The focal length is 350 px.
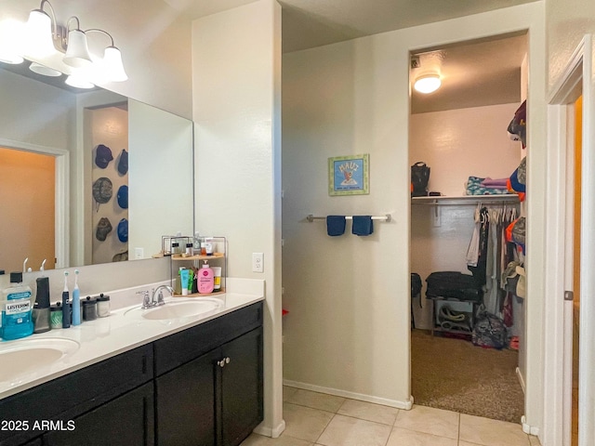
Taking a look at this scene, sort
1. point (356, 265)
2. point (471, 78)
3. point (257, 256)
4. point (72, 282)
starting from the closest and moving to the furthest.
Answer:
point (72, 282) → point (257, 256) → point (356, 265) → point (471, 78)

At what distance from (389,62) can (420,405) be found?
2.57m

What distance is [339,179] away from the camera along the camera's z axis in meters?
2.81

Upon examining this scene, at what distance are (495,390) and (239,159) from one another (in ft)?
8.96

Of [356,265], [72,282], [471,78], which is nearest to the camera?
[72,282]

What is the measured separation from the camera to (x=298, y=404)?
8.70 feet

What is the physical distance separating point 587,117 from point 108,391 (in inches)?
85.9

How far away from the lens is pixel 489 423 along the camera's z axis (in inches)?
94.2

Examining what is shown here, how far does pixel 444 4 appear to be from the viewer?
7.49 feet

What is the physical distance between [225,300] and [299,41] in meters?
2.07

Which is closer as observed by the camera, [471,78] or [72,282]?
[72,282]

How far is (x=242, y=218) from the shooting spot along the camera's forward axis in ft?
7.64

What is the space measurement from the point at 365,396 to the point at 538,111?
7.65 feet

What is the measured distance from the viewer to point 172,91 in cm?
235

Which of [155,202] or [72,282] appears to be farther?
[155,202]

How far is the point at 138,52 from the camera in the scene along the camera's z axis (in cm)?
211

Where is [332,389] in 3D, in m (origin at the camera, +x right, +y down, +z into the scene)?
(0.28, 1.33, 2.82)

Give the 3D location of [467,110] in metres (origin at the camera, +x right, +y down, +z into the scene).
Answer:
(2.13, -1.42, 4.44)

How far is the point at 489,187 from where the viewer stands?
411 centimetres

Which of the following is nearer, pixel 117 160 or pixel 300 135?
pixel 117 160

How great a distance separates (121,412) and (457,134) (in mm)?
4556

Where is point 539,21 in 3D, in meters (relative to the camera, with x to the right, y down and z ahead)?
(1.55, -1.29, 2.27)

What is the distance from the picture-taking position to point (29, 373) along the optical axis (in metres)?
1.08
